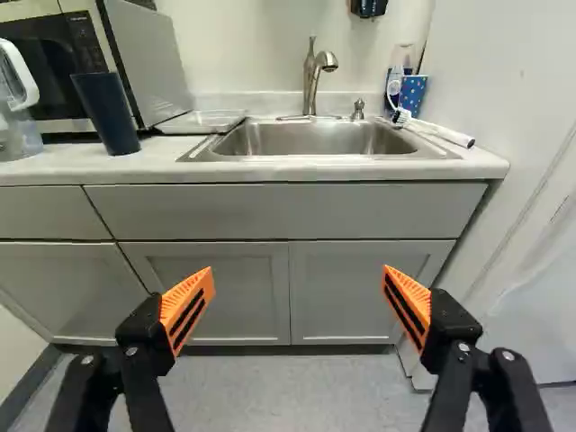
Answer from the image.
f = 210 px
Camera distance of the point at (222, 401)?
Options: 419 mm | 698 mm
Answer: 698 mm
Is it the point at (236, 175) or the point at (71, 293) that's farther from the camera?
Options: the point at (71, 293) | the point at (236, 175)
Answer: the point at (71, 293)
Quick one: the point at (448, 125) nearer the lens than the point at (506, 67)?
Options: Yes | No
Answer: No
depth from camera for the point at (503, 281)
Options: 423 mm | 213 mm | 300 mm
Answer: 423 mm
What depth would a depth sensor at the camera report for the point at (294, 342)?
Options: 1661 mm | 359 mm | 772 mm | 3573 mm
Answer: 772 mm
